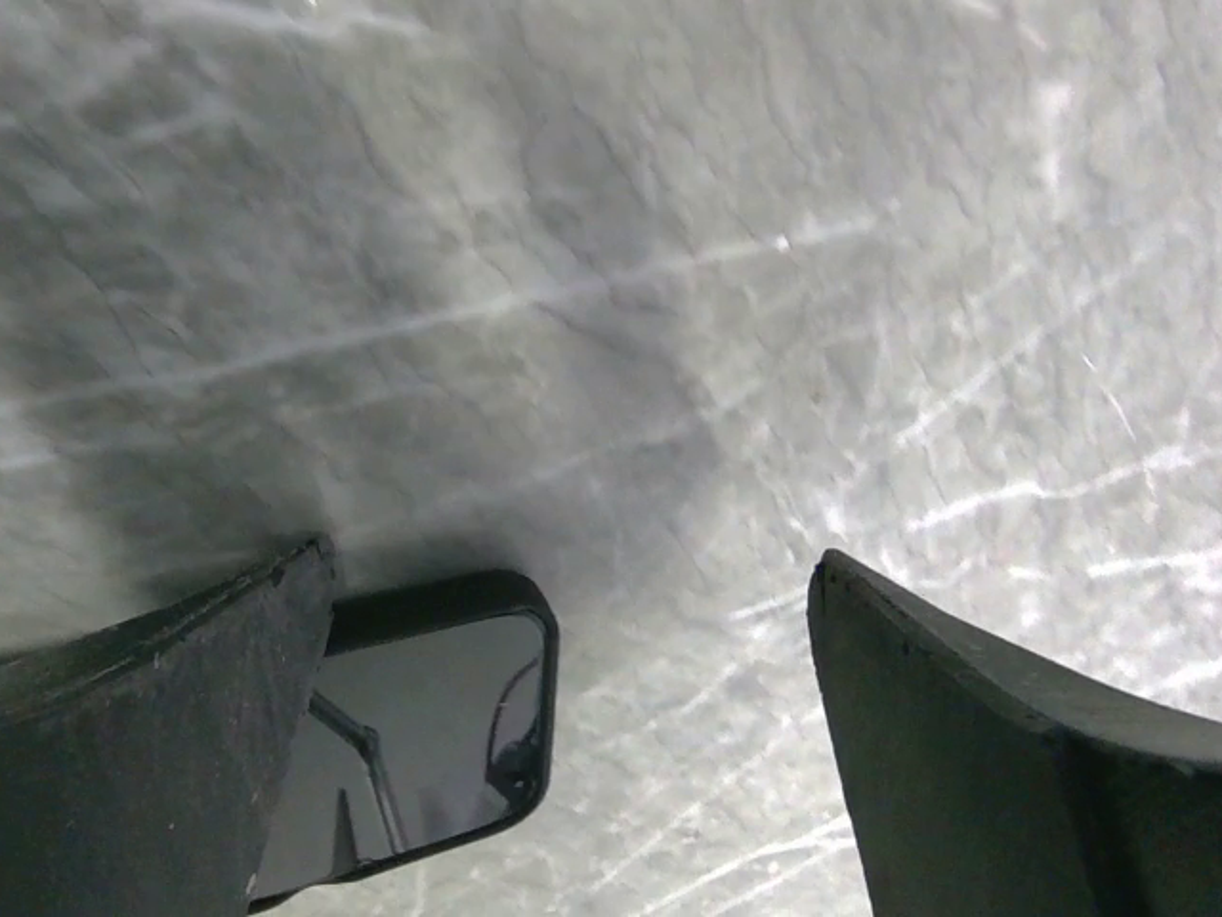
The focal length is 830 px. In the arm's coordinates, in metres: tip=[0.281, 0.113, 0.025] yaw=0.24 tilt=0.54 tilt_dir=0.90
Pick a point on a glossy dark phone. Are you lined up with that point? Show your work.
Glossy dark phone: pixel (419, 774)
Where the gripper would land: (528, 504)
Offset right in the picture ~ -0.031 m
Offset up in the picture ~ -0.057 m
Picture right, in the arm's axes = (cos(yaw), sin(yaw)) = (cos(0.24), sin(0.24)) = (0.971, 0.238)
Picture up, in the arm's axes = (-sin(yaw), cos(yaw)) = (-0.238, 0.971)
Move = offset right * picture right + offset up * picture up = -0.031 * (0.971, 0.238) + (-0.057) * (-0.238, 0.971) = (-0.017, -0.063) m
New position = tip + move = (0.281, 0.113) + (-0.017, -0.063) = (0.264, 0.050) m
Distance to move = sqrt((-0.017)**2 + (-0.063)**2) = 0.065 m
Lined up (within 0.02 m)? 0.065 >= 0.02, so no
